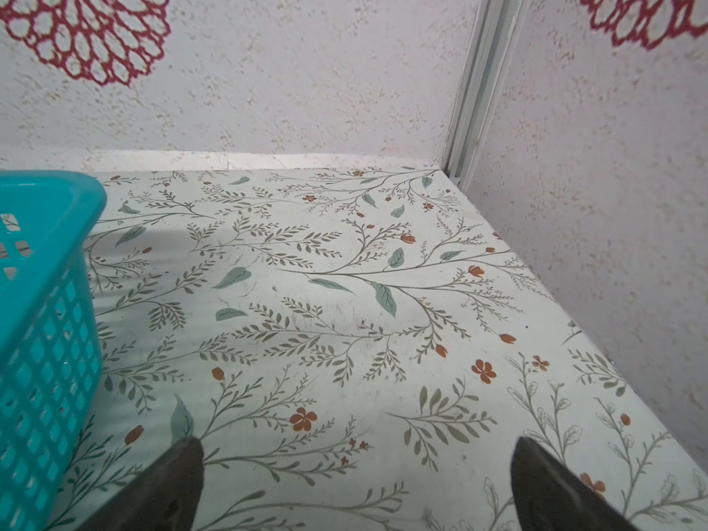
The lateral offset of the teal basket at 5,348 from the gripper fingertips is 10.0 cm to the left.
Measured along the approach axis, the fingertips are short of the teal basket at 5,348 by 1.1 cm.
